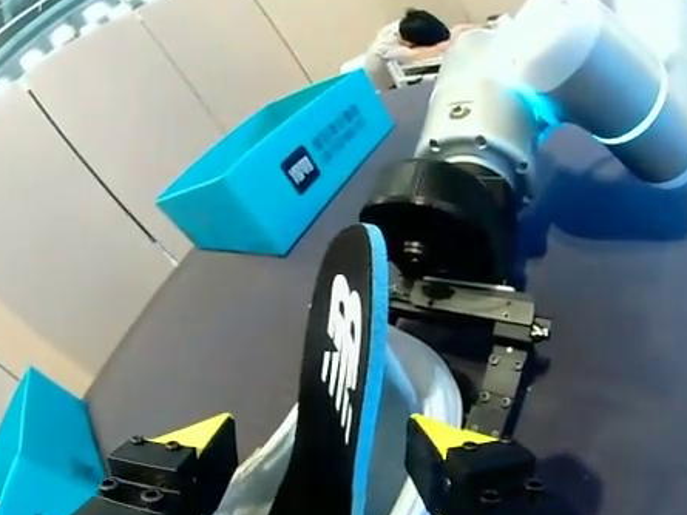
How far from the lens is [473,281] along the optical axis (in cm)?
17.3

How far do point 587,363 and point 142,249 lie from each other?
1.817 m

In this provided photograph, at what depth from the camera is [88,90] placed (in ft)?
3.733

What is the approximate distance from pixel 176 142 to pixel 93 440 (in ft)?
5.516

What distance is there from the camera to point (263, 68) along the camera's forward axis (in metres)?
1.921

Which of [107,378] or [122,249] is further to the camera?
[122,249]

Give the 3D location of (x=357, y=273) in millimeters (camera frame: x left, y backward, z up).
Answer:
(-4, -104, -5)

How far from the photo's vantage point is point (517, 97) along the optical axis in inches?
8.02

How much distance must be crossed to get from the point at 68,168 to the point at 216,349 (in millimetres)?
1530

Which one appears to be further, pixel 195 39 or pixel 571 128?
pixel 195 39

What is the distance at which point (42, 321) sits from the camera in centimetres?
110.6

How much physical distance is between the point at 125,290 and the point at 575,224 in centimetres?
182.4

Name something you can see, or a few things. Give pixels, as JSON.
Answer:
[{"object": "black insole", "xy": [341, 350]}]

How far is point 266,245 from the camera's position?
445 mm

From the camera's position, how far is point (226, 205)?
40.9 cm

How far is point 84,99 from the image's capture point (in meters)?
1.130

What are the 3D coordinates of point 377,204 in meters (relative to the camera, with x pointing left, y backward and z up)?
(-0.016, -0.150, 0.025)

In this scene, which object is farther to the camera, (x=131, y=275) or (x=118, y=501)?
(x=131, y=275)
